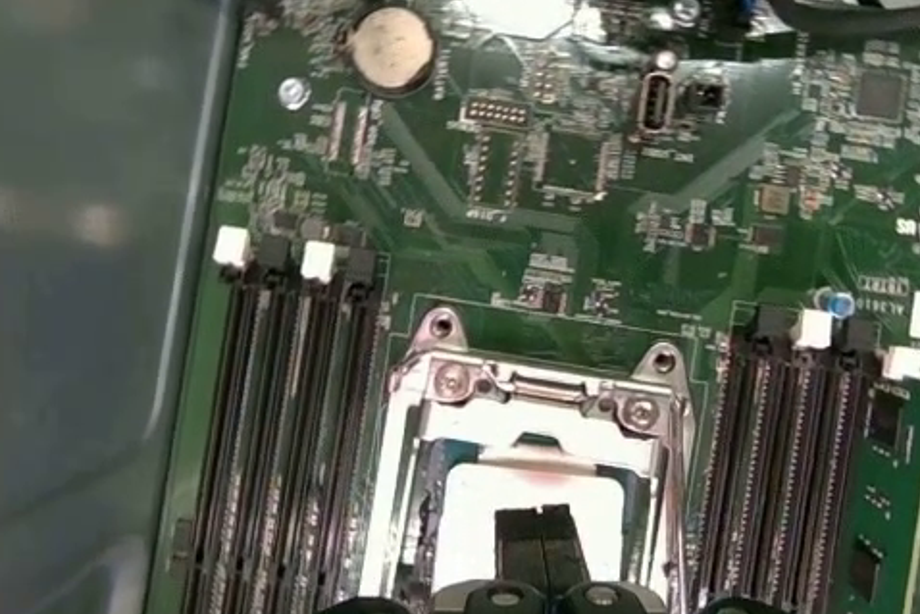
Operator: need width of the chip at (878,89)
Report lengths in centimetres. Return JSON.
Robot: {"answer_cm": 1.2}
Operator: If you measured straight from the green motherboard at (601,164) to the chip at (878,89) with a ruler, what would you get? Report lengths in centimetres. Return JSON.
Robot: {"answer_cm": 7.3}
